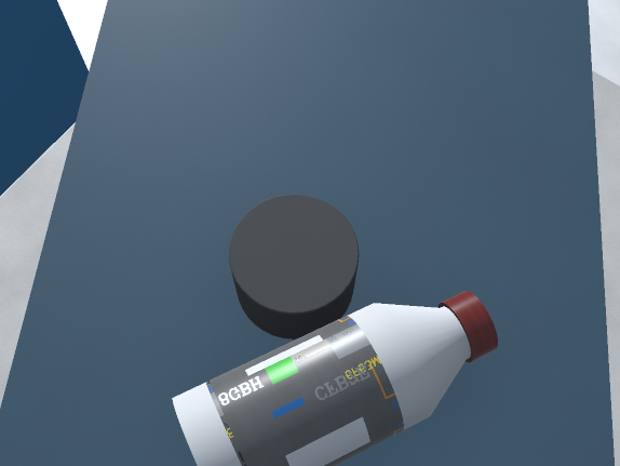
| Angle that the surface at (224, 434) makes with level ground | 2° |
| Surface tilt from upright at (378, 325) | 63° |
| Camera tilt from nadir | 24° |
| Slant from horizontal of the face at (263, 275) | 0° |
